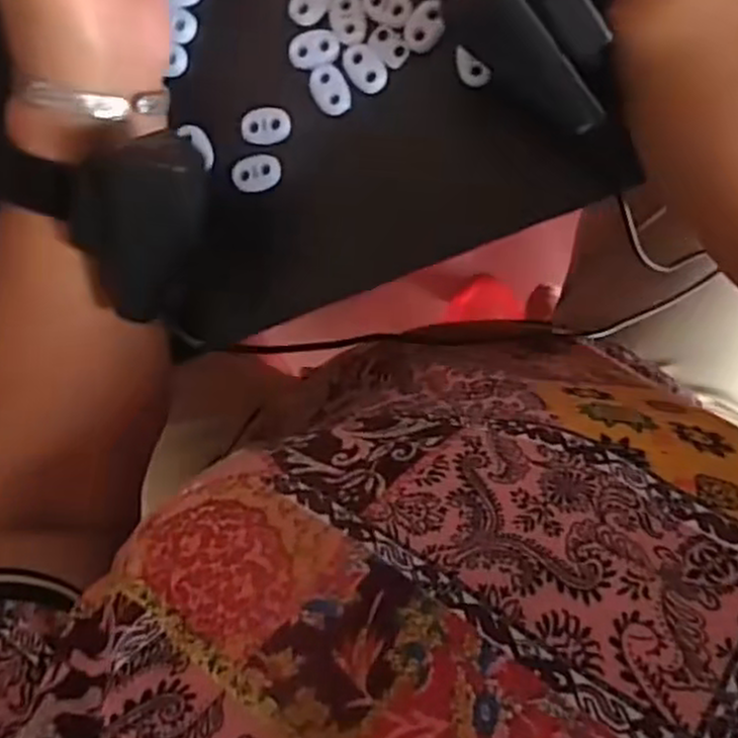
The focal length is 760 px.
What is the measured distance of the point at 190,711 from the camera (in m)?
0.214

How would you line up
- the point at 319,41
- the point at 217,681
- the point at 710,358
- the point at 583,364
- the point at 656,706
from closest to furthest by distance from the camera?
the point at 656,706
the point at 217,681
the point at 319,41
the point at 583,364
the point at 710,358

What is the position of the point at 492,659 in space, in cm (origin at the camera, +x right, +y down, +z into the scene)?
(3.4, 8.1, 21.1)

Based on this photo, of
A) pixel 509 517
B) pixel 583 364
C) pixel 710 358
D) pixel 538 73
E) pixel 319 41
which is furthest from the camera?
pixel 710 358

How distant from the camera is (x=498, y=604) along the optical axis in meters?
0.227

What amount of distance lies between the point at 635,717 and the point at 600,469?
0.268 ft

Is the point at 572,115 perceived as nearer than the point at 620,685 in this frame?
No

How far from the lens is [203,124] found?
35.6 centimetres

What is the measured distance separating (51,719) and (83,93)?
0.211 metres

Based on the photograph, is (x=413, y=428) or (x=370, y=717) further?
(x=413, y=428)

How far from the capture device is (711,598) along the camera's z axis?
0.710 ft

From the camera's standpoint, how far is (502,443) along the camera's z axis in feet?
0.905

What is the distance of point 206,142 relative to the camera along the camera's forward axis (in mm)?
358

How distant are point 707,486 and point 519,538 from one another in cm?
6.3

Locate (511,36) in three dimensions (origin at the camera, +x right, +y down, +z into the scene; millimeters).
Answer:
(52, -121, 280)

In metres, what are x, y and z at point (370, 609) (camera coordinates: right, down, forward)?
(0.000, 0.073, 0.231)

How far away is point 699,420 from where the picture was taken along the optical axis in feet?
0.967

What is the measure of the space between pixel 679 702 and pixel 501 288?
0.869m

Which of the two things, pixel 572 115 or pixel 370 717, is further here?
pixel 572 115

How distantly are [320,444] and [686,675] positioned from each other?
155 mm

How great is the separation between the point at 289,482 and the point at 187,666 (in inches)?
2.88

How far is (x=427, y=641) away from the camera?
0.717 ft

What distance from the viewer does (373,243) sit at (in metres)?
0.406
